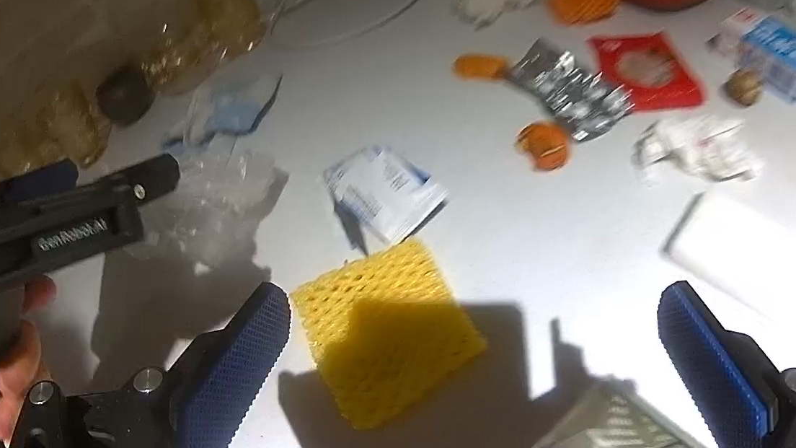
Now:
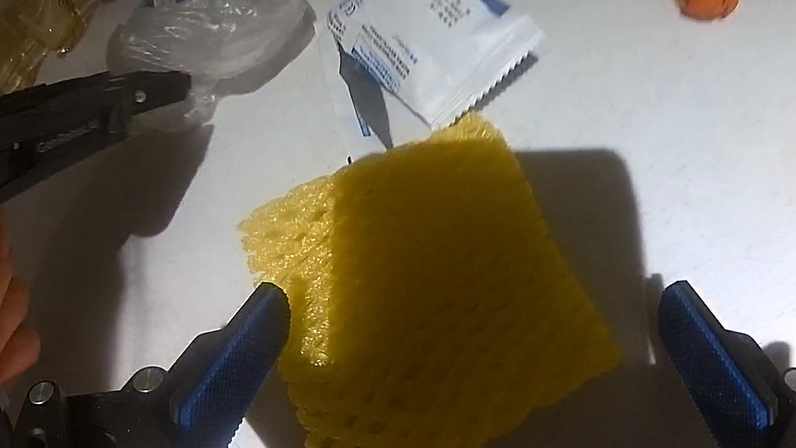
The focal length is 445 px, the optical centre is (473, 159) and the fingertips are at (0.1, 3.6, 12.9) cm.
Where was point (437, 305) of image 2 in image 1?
[398, 326]
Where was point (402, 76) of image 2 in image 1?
[372, 216]
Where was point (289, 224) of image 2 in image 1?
[315, 295]
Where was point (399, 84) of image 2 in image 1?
[370, 220]
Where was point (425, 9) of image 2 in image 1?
[384, 180]
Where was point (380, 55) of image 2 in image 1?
[359, 203]
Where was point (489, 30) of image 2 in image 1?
[419, 191]
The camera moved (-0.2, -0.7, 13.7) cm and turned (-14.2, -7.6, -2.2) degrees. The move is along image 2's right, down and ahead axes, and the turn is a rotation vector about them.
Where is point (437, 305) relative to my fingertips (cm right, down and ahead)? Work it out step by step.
Same point in image 1: (398, 326)
Lens distortion: too large to triangulate
Depth: about 11.1 cm
Right of the camera: about -0.9 cm
Down from the camera: about 3.8 cm
From the fingertips = (right, down, depth) - fingertips = (-0.9, 3.8, 11.1) - (0.1, 3.6, 12.9) = (-1.0, 0.2, -1.8) cm
Between the fingers? yes
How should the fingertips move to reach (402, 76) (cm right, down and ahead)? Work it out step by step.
Same point in image 1: (372, 216)
Lens distortion: too large to triangulate
Depth: about 15.4 cm
Right of the camera = (x - centre x) * depth / focal length = (402 - 473) * 15.4 / 445 = -2.5 cm
Down from the camera = (y - centre y) * depth / focal length = (76 - 159) * 15.4 / 445 = -2.9 cm
From the fingertips = (right, down, depth) - fingertips = (-2.5, -2.9, 15.4) - (0.1, 3.6, 12.9) = (-2.6, -6.5, 2.5) cm
Between the fingers? no
